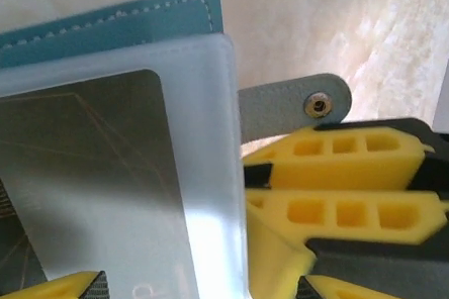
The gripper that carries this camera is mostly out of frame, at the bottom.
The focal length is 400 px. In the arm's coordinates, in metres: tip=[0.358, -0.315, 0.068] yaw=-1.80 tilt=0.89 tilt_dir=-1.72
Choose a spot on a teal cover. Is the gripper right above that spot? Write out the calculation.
Teal cover: at (115, 24)
Where the gripper would land: (158, 266)
Error right in the picture ≈ 0.004 m
Error up in the picture ≈ 0.058 m
Picture right, in the arm's axes = (cos(yaw), sin(yaw)) = (cos(-1.80), sin(-1.80)) = (-0.227, -0.974)
Picture up, in the arm's axes = (-sin(yaw), cos(yaw)) = (0.974, -0.227)
Move = error right × picture right + error up × picture up = 0.004 × (-0.227, -0.974) + 0.058 × (0.974, -0.227) = (0.056, -0.017) m
Target = tip + move = (0.358, -0.315) + (0.056, -0.017) = (0.414, -0.332) m
Distance to move = √(0.056² + (-0.017)²) = 0.059 m
Lined up (within 0.02 m)? 0.059 ≥ 0.02, so no
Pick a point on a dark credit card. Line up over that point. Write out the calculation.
Dark credit card: at (86, 185)
Where the gripper would land: (158, 266)
Error right in the picture ≈ -0.012 m
Error up in the picture ≈ 0.025 m
Picture right, in the arm's axes = (cos(yaw), sin(yaw)) = (cos(-1.80), sin(-1.80)) = (-0.227, -0.974)
Picture up, in the arm's axes = (-sin(yaw), cos(yaw)) = (0.974, -0.227)
Move = error right × picture right + error up × picture up = -0.012 × (-0.227, -0.974) + 0.025 × (0.974, -0.227) = (0.027, 0.006) m
Target = tip + move = (0.358, -0.315) + (0.027, 0.006) = (0.385, -0.309) m
Distance to move = √(0.027² + 0.006²) = 0.028 m
Lined up before the move (within 0.02 m)? 0.028 ≥ 0.02, so no
